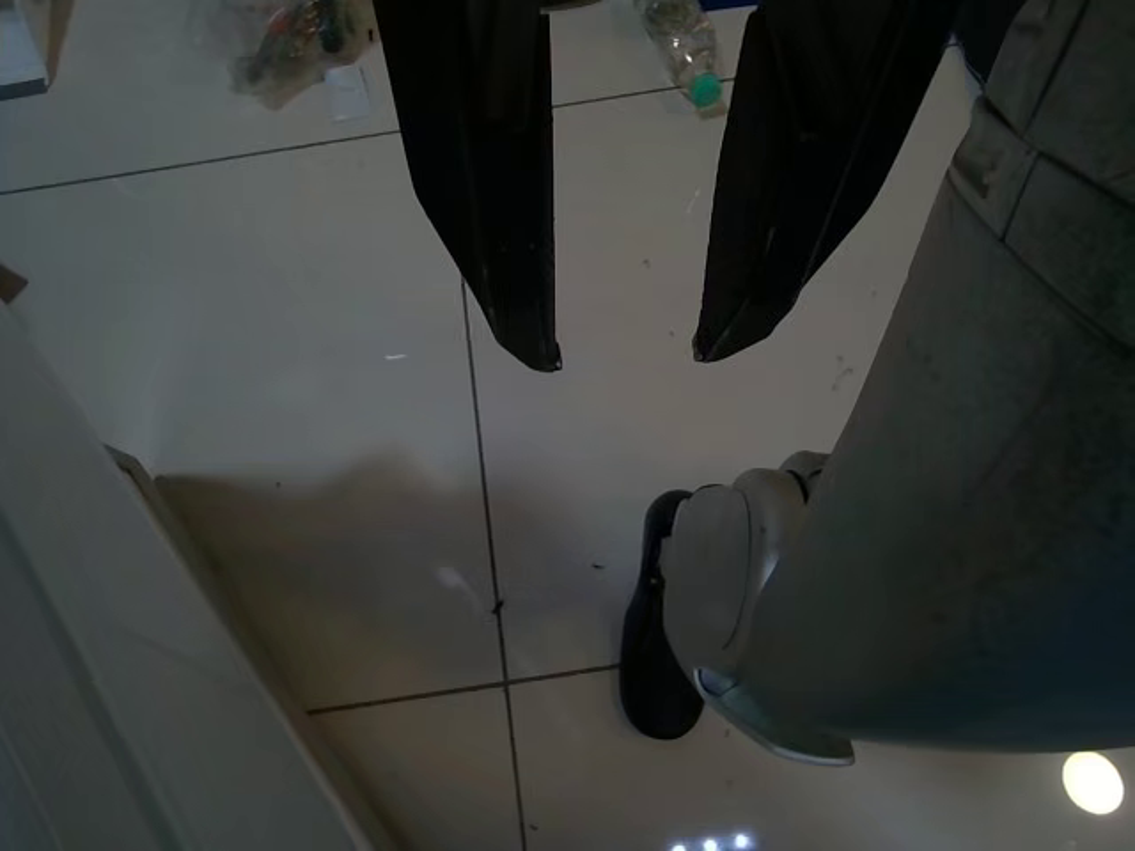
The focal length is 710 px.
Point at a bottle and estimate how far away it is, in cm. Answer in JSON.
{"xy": [683, 45], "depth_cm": 70.0}
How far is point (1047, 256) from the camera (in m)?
0.087
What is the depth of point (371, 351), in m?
0.650
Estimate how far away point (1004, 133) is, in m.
0.097
